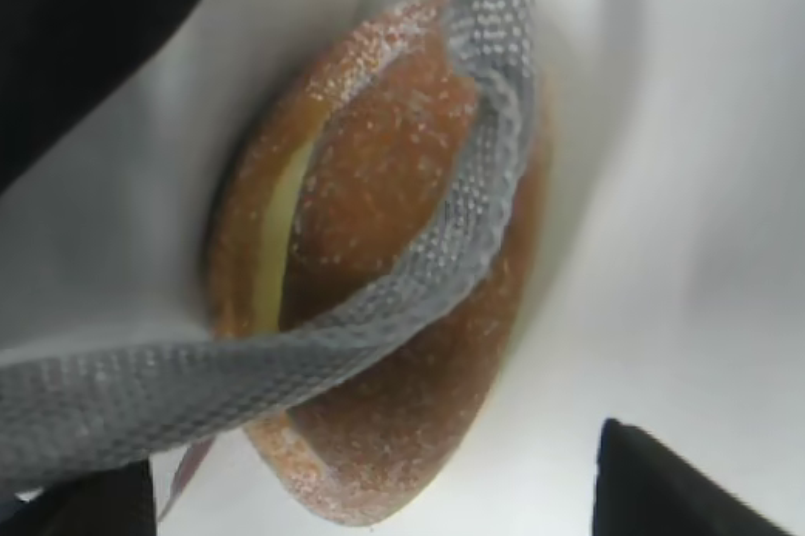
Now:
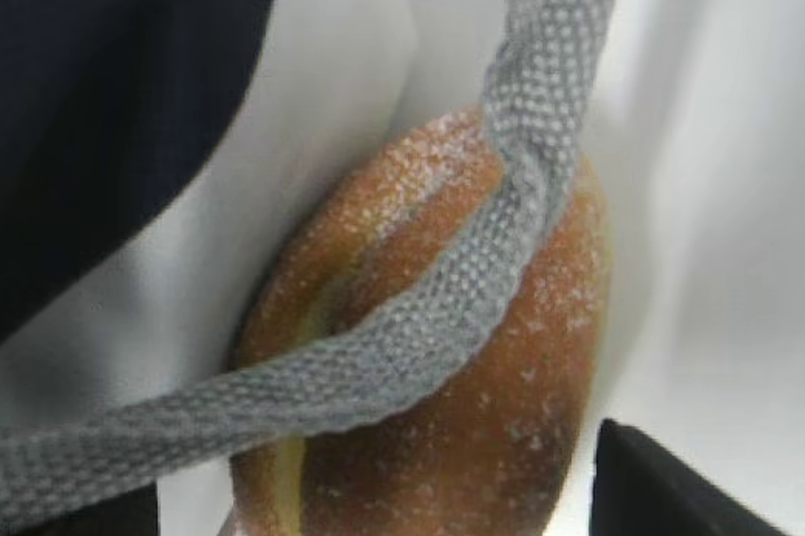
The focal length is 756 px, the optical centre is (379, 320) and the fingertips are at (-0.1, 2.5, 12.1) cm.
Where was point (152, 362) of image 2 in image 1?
[153, 207]
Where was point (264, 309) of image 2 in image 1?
[241, 172]
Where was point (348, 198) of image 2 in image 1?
[313, 73]
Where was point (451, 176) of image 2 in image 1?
[408, 46]
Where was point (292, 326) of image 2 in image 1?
[269, 185]
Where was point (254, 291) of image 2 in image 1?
[231, 155]
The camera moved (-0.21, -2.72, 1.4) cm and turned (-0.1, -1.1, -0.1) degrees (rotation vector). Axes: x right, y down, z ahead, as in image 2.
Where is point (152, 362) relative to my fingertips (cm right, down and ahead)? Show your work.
Match in image 1: (153, 207)
Lens distortion: small
With the camera's turn undone = (153, 207) rotated by (0.1, 1.1, 0.1) degrees = (169, 206)
Disparity in y = 206 - 362 = -156 px
Pixels from centre = 206 - 320 = -114 px
Depth = (focal length * move down - pixels from centre * move ahead) / disparity = (756 * (-2.72) - (-114) * 1.4) / (-156) = (-2056.32 - (-159.6)) / (-156) = -1896.72 / (-156) = 12.2 cm
Right of the camera = (x - centre x) * depth / focal length = (152 - 379) * 12.2 / 756 = -3.7 cm
Down from the camera = (y - centre y) * depth / focal length = (362 - 320) * 12.2 / 756 = 0.7 cm
Offset = (right, down, depth) - fingertips = (-3.7, 0.7, 12.2) - (-0.1, 2.5, 12.1) = (-3.6, -1.8, 0.1) cm
Between the fingers? maybe
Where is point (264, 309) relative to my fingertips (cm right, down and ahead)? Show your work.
Match in image 1: (241, 172)
Lens distortion: small
With the camera's turn undone = (241, 172) rotated by (0.1, 1.1, 0.1) degrees = (256, 171)
Disparity in y = 171 - 309 = -138 px
Pixels from centre = 171 - 320 = -149 px
Depth = (focal length * move down - pixels from centre * move ahead) / disparity = (756 * (-2.72) - (-149) * 1.4) / (-138) = (-2056.32 - (-208.6)) / (-138) = -1847.72 / (-138) = 13.4 cm
Right of the camera = (x - centre x) * depth / focal length = (264 - 379) * 13.4 / 756 = -2.0 cm
Down from the camera = (y - centre y) * depth / focal length = (309 - 320) * 13.4 / 756 = -0.2 cm
Offset = (right, down, depth) - fingertips = (-2.0, -0.2, 13.4) - (-0.1, 2.5, 12.1) = (-1.9, -2.7, 1.3) cm
Between the fingers? no
